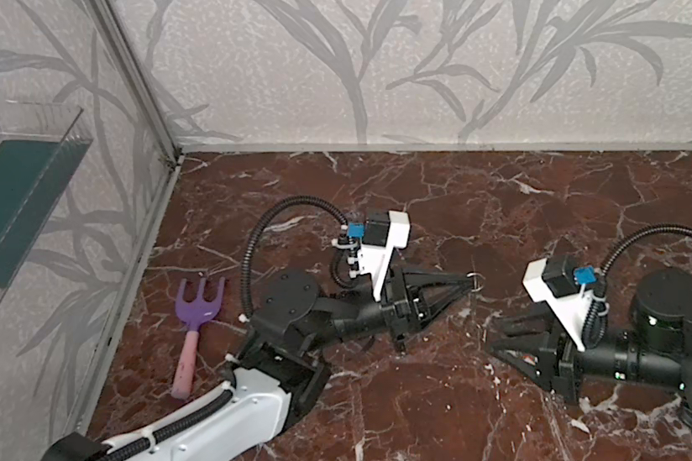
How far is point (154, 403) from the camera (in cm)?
90.8
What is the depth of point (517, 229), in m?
1.115
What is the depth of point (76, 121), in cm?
76.4
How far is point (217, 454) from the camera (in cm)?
53.3
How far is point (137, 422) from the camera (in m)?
0.892
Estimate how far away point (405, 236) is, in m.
0.639
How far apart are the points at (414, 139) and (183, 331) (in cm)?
56.3
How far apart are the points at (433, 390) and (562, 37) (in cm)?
64.0
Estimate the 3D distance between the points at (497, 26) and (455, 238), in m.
0.378
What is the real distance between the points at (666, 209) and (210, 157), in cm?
89.0
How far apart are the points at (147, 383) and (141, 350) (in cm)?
5.8
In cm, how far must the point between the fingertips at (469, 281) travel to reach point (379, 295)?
10.6
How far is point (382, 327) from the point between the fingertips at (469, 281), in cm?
10.9
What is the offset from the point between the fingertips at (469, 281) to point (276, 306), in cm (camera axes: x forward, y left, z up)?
-9.6, 19.2, -1.1
